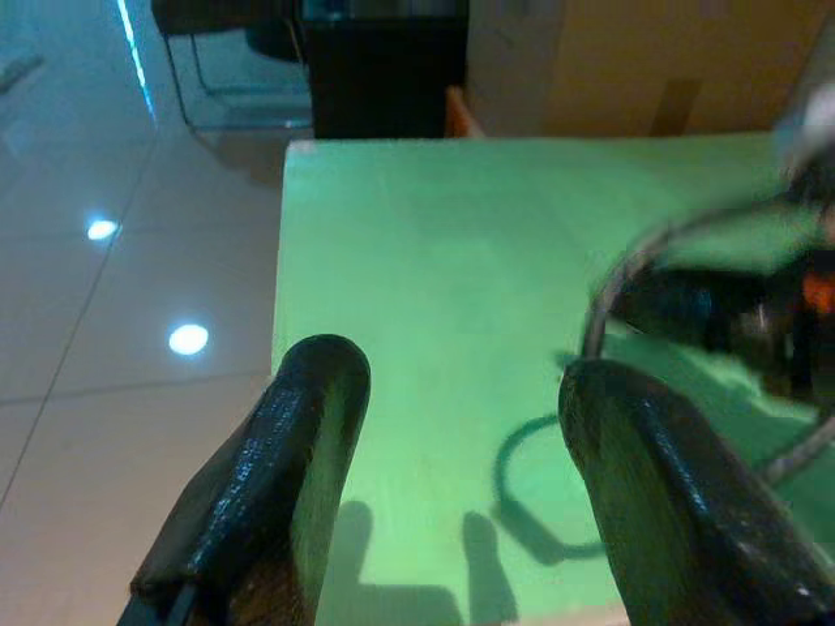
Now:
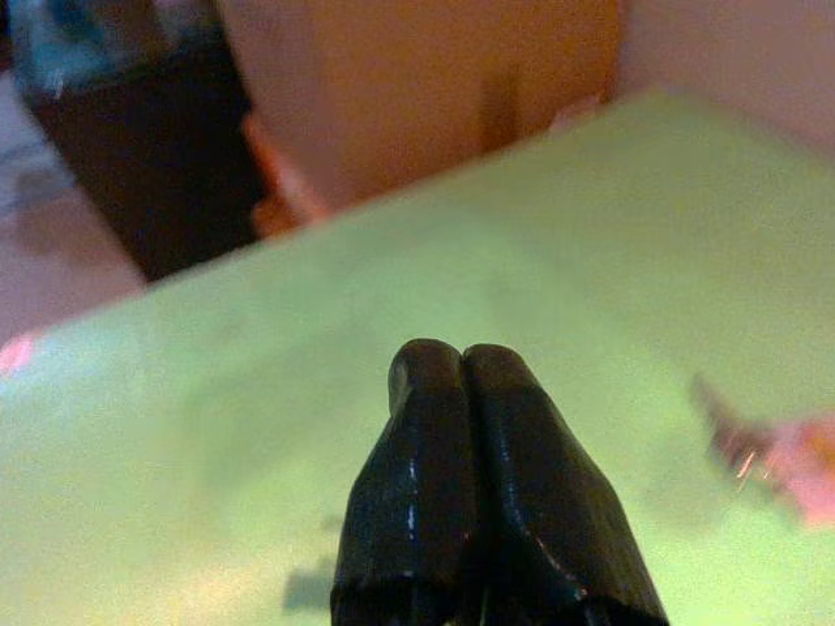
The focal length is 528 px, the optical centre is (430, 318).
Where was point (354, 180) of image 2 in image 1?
[549, 122]
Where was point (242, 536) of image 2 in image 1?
[447, 257]
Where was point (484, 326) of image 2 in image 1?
[632, 215]
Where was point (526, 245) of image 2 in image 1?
[673, 187]
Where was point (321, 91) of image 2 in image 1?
[552, 50]
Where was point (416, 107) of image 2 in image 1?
[615, 82]
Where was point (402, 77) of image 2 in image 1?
[614, 55]
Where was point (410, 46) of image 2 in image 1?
[629, 33]
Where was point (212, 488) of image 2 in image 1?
[429, 233]
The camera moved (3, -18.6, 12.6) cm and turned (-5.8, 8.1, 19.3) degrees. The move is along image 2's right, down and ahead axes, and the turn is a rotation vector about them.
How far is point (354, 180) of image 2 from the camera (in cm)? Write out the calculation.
Match in image 1: (549, 122)
Lens distortion: small
Corrected for the turn = (549, 122) rotated by (5.8, -8.1, -19.3) degrees = (395, 45)
Shift in y = 45 - 180 = -135 px
Pixels from centre = 45 - 318 = -273 px
Depth = (focal length × move down - pixels from centre × move ahead) / shift = (528 × (-18.6) - (-273) × 12.6) / (-135) = (-9820.8 - (-3439.8)) / (-135) = -6381 / (-135) = 47.3 cm
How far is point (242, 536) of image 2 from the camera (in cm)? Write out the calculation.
Match in image 1: (447, 257)
Lens distortion: small
Corrected for the turn = (447, 257) rotated by (5.8, -8.1, -19.3) degrees = (342, 213)
Shift in y = 213 - 536 = -323 px
Pixels from centre = 213 - 318 = -105 px
Depth = (focal length × move down - pixels from centre × move ahead) / shift = (528 × (-18.6) - (-105) × 12.6) / (-323) = (-9820.8 - (-1323)) / (-323) = -8497.8 / (-323) = 26.3 cm
